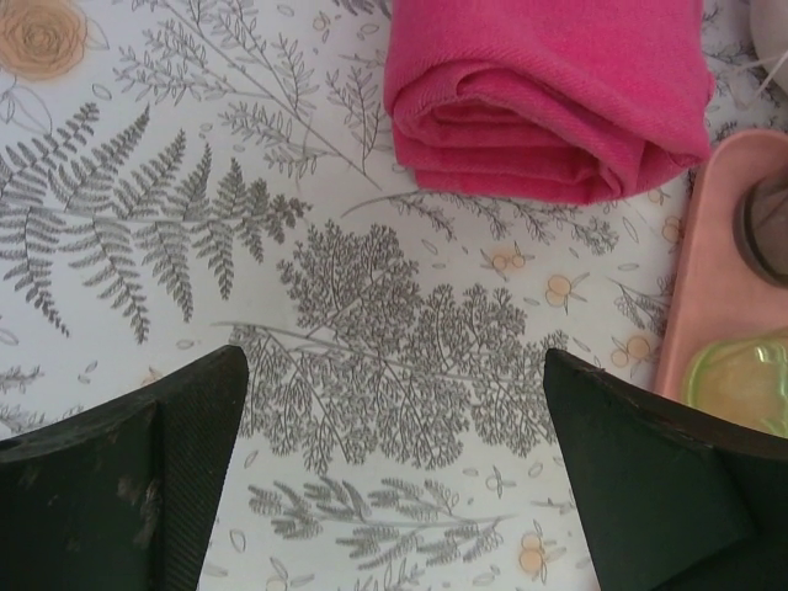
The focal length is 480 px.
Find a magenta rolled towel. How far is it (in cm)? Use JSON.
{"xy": [548, 99], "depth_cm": 15.6}
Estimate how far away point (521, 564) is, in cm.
20.5
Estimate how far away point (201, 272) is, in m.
0.203
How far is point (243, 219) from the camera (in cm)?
20.8
